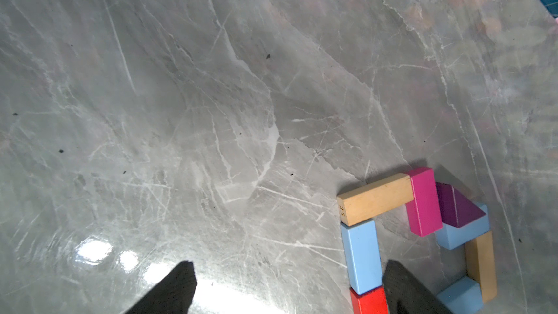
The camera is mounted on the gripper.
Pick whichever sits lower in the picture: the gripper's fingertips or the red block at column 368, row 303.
In the picture, the red block at column 368, row 303 appears lower than the gripper's fingertips.
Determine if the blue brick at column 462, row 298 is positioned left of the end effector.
no
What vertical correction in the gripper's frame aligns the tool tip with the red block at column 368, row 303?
The gripper's vertical error to the red block at column 368, row 303, expressed in its own frame, is 129 millimeters down.
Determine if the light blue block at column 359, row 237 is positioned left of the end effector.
no
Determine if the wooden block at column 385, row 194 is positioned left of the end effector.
no
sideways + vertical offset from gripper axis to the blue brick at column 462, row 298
To line the gripper up with the blue brick at column 462, row 298 in its own frame, it should move 184 millimeters to the right and 160 millimeters down.
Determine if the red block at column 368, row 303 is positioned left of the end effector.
no
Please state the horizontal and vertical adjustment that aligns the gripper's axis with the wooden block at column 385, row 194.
The alignment correction needed for the wooden block at column 385, row 194 in the tool frame is 87 millimeters to the right and 45 millimeters down.
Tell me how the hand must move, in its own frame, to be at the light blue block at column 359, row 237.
Shift 60 millimeters to the right, 73 millimeters down and 83 millimeters forward.
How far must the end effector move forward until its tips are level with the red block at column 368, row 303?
60 millimeters along the approach axis.
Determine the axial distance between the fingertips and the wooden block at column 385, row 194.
106 millimeters.
